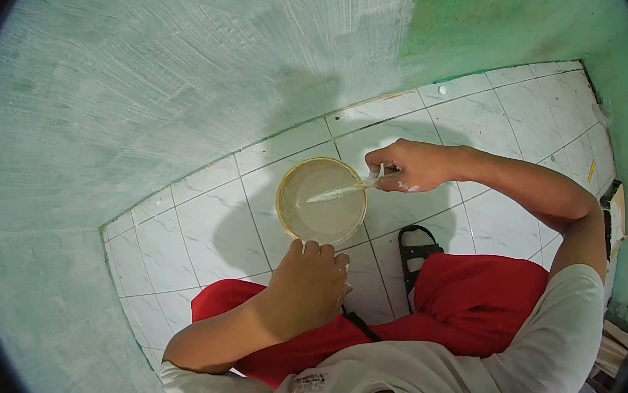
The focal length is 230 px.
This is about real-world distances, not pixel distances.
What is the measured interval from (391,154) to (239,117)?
13.55 inches

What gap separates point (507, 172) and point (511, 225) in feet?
1.697

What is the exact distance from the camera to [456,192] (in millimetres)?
571

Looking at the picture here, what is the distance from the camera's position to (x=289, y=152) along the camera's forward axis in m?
0.651

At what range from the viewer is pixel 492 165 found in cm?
22.1

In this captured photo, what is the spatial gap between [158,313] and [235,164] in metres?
0.782

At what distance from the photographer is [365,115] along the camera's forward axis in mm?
620

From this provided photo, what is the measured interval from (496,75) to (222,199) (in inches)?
41.14

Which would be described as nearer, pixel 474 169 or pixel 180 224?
pixel 474 169

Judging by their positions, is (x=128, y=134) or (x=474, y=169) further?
(x=128, y=134)

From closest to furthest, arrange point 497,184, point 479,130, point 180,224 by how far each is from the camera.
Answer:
point 497,184, point 479,130, point 180,224

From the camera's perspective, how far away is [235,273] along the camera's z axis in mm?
690

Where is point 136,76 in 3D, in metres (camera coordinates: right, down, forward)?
(-0.251, -0.163, 0.220)

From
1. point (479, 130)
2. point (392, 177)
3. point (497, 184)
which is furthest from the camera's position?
point (479, 130)

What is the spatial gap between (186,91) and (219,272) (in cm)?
58.2

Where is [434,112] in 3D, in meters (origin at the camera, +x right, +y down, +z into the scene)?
(0.355, -0.246, 0.585)

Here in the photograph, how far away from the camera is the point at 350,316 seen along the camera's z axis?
17.54 inches

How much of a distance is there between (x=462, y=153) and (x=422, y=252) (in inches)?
14.31

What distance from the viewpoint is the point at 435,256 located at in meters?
0.489

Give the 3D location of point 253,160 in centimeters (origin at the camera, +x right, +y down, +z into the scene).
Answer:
(-18.0, -10.7, 67.5)

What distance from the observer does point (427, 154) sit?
27.6 cm

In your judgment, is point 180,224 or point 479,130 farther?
point 180,224

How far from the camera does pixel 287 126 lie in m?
0.631
